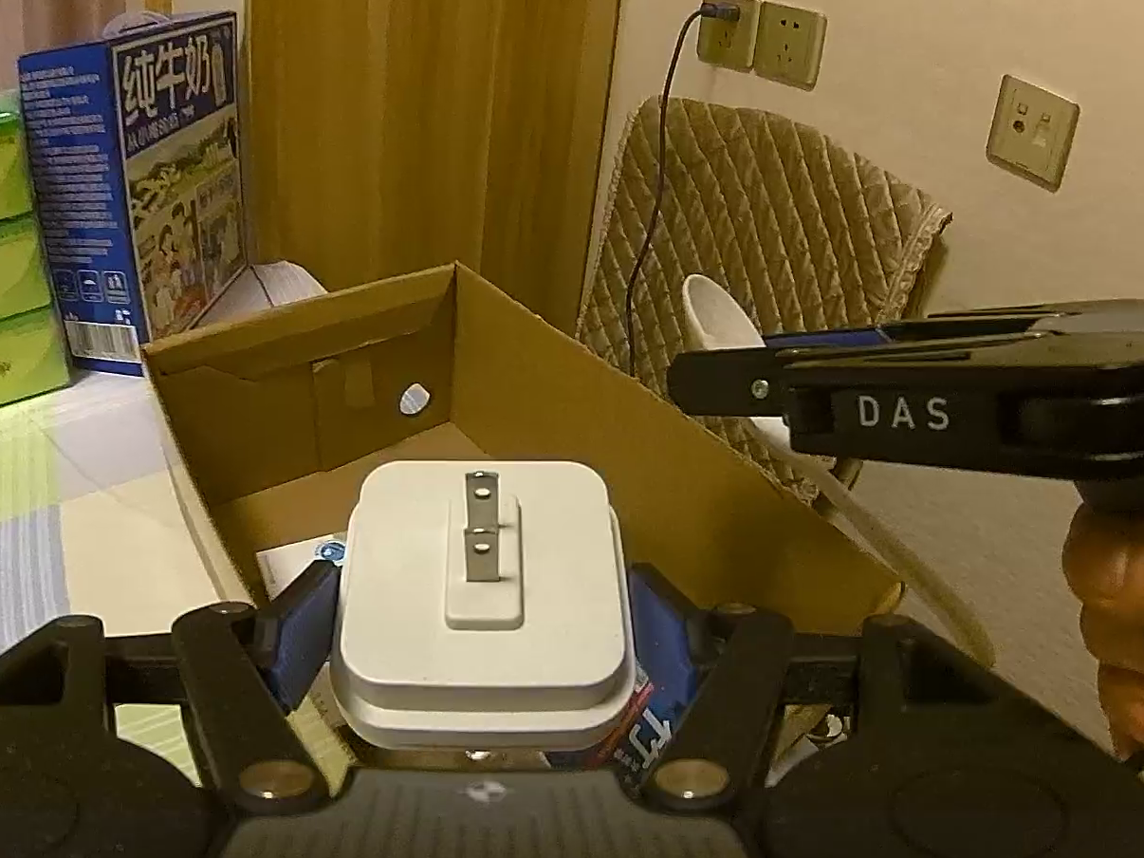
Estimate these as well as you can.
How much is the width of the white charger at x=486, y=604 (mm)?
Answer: about 55 mm
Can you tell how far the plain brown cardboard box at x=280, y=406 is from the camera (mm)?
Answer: about 420 mm
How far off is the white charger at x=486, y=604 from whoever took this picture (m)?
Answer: about 0.13 m
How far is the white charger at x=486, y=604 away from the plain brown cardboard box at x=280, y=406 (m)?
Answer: about 0.32 m
